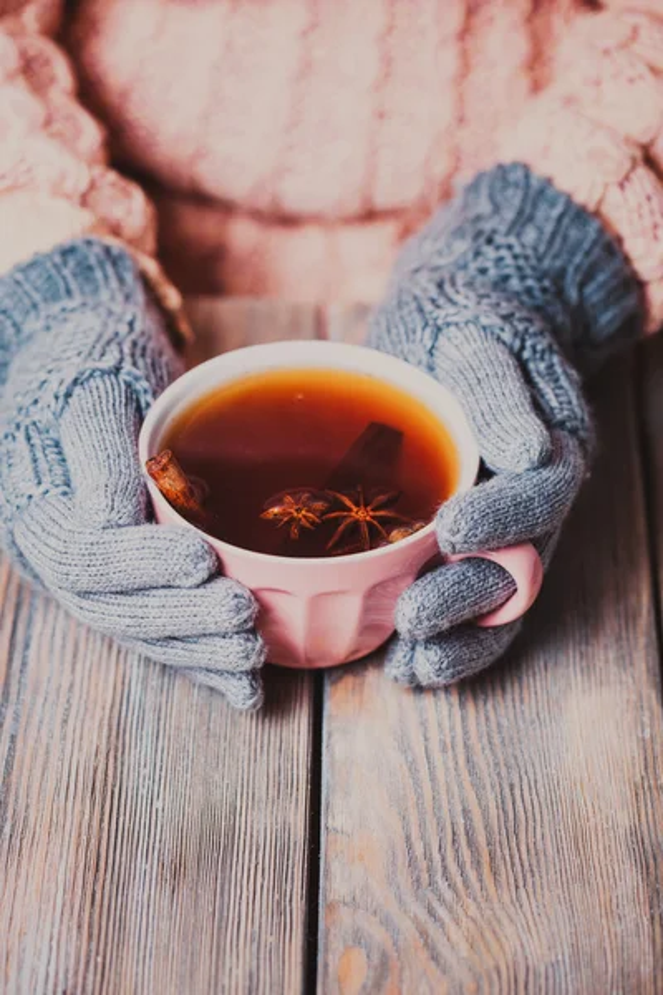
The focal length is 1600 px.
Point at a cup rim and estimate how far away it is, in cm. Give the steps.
Pixel: (297, 359)
Edge pixels: (148, 412), (473, 435)
Size in pixels = √((473 - 148)² + (435 - 412)²) = 326 px
True size ≈ 10.6 cm
Distance from the camera = focal length · true size / size in pixels = 1600 · 10.6 / 326 = 52.0 cm
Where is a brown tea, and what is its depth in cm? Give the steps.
Pixel: (312, 461)
Edge pixels: (153, 461), (458, 465)
Size in pixels = √((458 - 153)² + (465 - 461)²) = 305 px
True size ≈ 10.0 cm
Distance from the camera = focal length · true size / size in pixels = 1600 · 10.0 / 305 = 52.5 cm
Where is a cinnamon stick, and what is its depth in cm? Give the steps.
Pixel: (176, 486)
Edge pixels: (154, 456), (201, 521)
Size in pixels = √((201 - 154)² + (521 - 456)²) = 80 px
True size ≈ 2.5 cm
Distance from the camera = focal length · true size / size in pixels = 1600 · 2.5 / 80 = 50.0 cm
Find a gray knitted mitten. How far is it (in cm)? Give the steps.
Pixel: (509, 388)
Edge pixels: (459, 677), (529, 174)
Size in pixels = √((529 - 459)² + (677 - 174)²) = 508 px
True size ≈ 17.9 cm
Distance from the camera = focal length · true size / size in pixels = 1600 · 17.9 / 508 = 56.4 cm
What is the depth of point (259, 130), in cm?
64.5
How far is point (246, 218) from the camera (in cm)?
68.5
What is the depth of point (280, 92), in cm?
63.7
